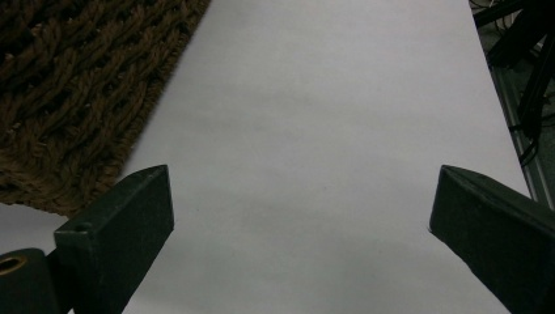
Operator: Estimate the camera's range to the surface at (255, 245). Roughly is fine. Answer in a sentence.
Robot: The estimated depth of the surface at (255, 245) from the camera is 130 millimeters.
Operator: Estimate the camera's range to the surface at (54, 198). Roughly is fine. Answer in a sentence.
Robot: The estimated depth of the surface at (54, 198) from the camera is 110 millimeters.
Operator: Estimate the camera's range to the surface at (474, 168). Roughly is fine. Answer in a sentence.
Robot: The estimated depth of the surface at (474, 168) from the camera is 158 millimeters.
